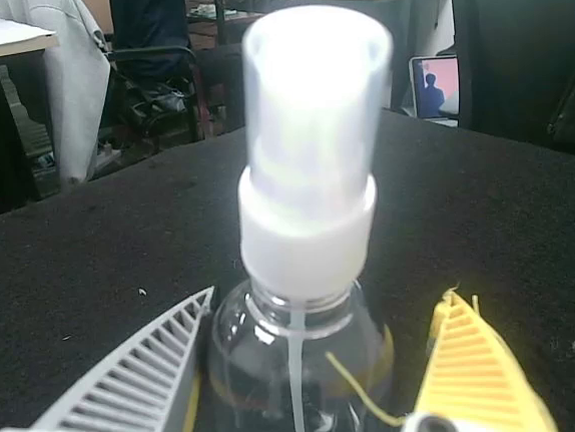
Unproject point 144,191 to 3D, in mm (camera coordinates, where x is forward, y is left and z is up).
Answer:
(350, 111, 19)

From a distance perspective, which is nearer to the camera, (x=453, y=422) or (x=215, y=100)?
(x=453, y=422)

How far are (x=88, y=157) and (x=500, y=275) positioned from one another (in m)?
1.538

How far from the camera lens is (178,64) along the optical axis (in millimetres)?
1669

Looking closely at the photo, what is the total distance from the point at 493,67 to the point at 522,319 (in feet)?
1.321

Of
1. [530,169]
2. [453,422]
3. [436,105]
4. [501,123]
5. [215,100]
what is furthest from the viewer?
[215,100]

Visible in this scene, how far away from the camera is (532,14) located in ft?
1.538

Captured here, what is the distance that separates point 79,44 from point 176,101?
43.2cm

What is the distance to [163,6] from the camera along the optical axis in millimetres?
1567

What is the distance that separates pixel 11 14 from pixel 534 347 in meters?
1.517

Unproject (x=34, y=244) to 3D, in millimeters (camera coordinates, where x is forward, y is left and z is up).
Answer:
(293, 166, -18)

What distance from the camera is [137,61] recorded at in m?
1.660

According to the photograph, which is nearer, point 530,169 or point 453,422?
point 453,422

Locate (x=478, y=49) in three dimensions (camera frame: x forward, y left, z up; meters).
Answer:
(0.552, -0.225, 0.197)

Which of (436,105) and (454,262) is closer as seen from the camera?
(454,262)

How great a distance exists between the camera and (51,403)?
19.1cm

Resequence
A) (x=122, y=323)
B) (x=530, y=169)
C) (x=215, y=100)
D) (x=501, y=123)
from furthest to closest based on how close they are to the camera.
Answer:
(x=215, y=100)
(x=501, y=123)
(x=530, y=169)
(x=122, y=323)

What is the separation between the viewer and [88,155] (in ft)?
5.056

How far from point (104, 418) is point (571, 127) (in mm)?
483

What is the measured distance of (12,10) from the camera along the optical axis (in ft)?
4.075

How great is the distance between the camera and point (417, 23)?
80.17 inches

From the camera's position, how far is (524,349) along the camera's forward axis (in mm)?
210

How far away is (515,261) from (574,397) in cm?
9.1
